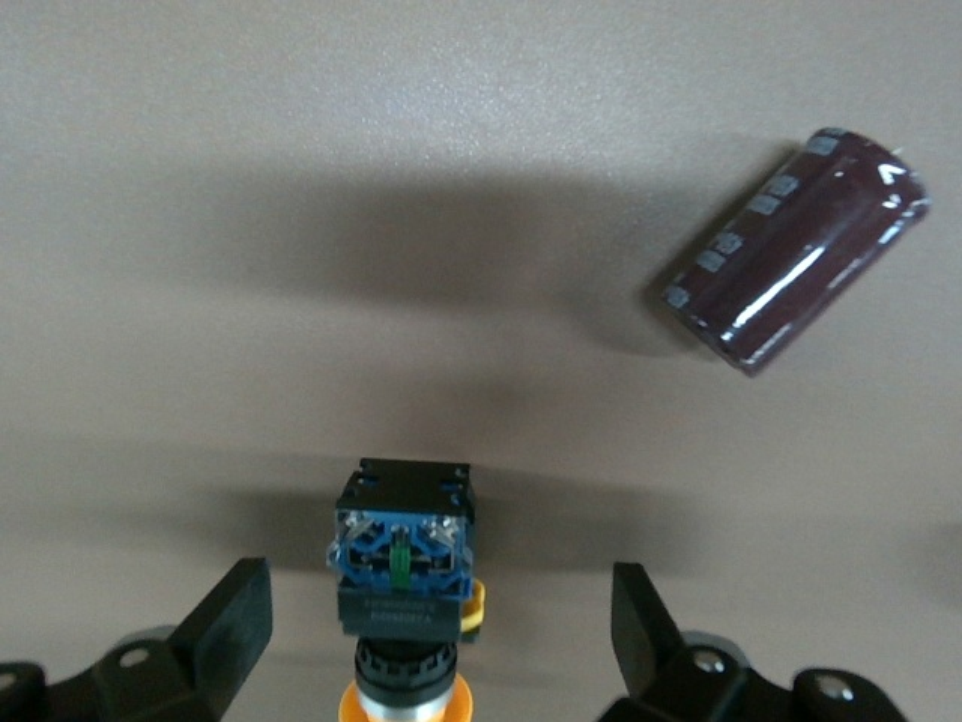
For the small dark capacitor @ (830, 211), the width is 3 cm.
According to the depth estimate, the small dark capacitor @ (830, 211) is 12 cm from the camera.
